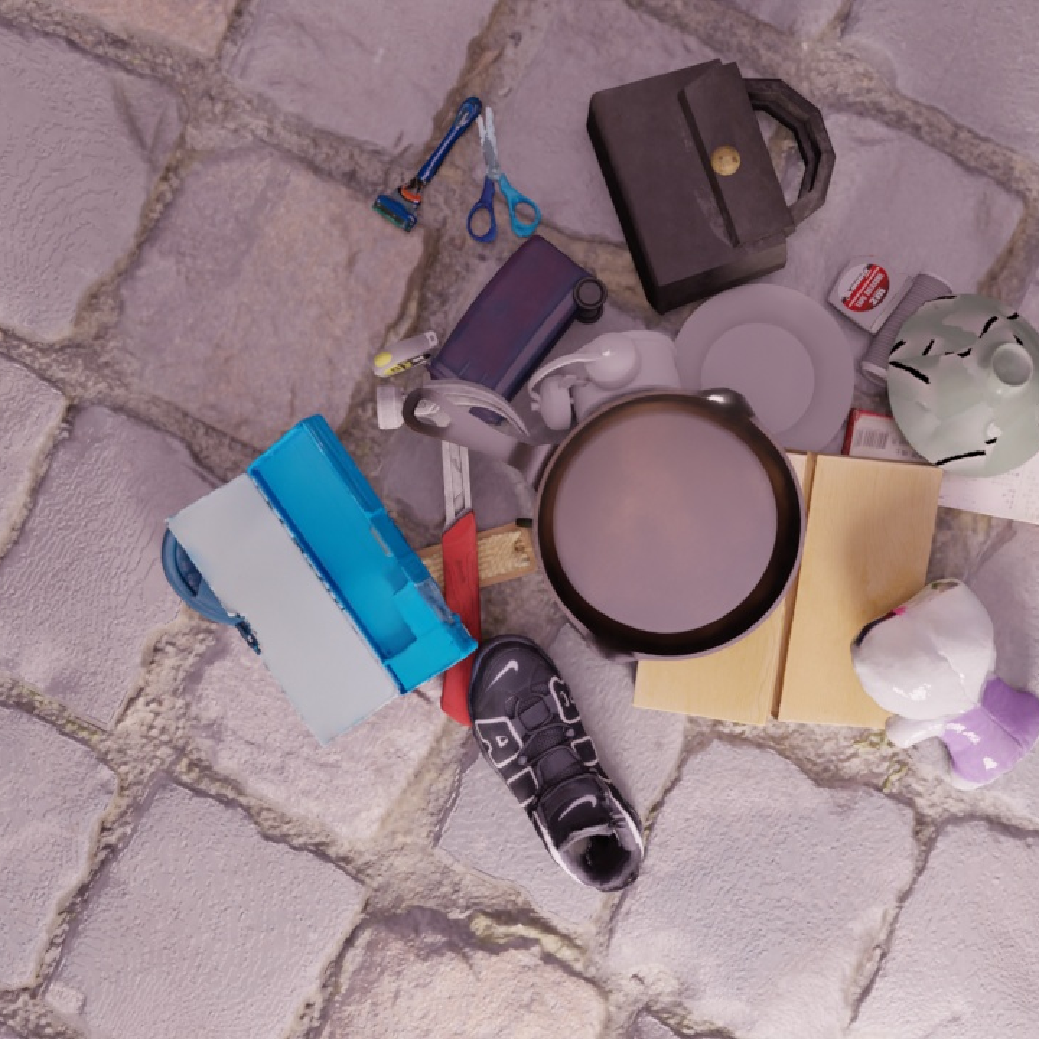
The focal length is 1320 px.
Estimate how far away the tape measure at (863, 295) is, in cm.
122.2
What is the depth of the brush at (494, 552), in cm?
120.7
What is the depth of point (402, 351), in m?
1.19
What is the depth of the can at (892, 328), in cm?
122.4
